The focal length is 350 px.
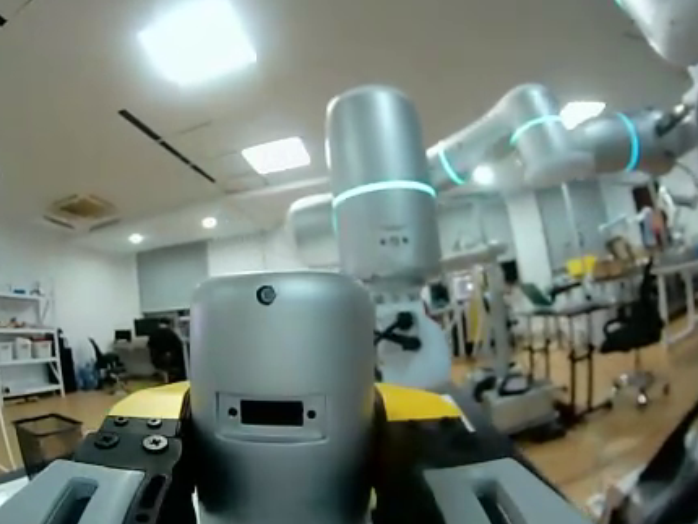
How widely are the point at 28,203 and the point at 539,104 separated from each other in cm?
492.5

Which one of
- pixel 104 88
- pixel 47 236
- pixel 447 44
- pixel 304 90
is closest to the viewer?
pixel 104 88

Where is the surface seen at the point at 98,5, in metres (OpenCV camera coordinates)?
(-1.315, -1.424, 1.106)

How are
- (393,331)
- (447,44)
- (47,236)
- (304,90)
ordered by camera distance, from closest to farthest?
(393,331), (447,44), (304,90), (47,236)

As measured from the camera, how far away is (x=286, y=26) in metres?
1.760

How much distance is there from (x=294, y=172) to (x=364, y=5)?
2.430 m

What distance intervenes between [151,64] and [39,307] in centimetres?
405.9

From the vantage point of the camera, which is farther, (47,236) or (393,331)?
(47,236)

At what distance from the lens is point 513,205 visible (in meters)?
4.886

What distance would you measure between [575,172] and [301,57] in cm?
213.5

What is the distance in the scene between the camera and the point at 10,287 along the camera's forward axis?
292.5 cm

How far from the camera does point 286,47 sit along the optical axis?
194.8 centimetres

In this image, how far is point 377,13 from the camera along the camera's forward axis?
1769mm

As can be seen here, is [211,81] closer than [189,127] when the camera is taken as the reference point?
Yes

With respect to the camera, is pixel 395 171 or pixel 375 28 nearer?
pixel 395 171

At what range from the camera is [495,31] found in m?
1.979

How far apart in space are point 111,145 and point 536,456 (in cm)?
393.5

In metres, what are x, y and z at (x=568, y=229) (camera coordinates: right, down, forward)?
(3.298, -0.406, 4.343)

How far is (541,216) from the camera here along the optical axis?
4619 millimetres

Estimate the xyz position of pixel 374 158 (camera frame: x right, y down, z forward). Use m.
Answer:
(0.023, -0.089, 0.288)

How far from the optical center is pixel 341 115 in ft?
1.008

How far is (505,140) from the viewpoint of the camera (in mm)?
587

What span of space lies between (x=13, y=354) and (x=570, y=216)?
7432mm
